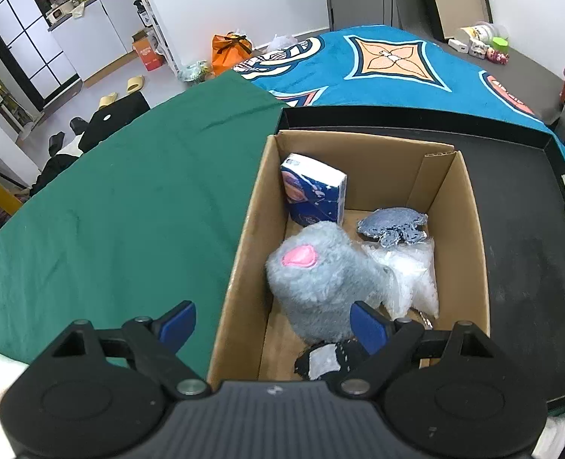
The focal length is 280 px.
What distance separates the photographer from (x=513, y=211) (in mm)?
244

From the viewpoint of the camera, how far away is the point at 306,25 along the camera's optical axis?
1.309 metres

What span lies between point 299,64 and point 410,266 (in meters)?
0.420

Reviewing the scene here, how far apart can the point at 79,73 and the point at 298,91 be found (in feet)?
8.193

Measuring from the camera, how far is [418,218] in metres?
0.224

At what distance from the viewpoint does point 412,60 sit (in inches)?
16.39

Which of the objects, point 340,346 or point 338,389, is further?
point 340,346

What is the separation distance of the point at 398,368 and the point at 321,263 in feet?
0.320

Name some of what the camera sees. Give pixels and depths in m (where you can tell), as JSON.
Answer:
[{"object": "clear plastic bag", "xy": [413, 273]}, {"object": "blue tissue pack", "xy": [313, 196], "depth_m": 0.219}, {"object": "black tray", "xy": [521, 213]}, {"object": "cardboard box", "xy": [472, 228], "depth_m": 0.154}, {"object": "green cloth", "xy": [126, 197], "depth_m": 0.367}]

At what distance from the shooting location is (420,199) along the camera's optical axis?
9.34 inches

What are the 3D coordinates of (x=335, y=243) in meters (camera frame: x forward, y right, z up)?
(0.174, 0.033, -0.008)

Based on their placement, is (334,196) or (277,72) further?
(277,72)

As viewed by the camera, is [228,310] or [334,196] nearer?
[228,310]

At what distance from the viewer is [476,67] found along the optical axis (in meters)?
0.391

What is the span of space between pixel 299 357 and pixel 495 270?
0.697 feet

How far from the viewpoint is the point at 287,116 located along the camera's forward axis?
13.92 inches

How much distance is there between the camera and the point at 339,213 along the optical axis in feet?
0.761

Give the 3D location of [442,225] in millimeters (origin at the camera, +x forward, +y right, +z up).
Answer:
(210, 135, 5)
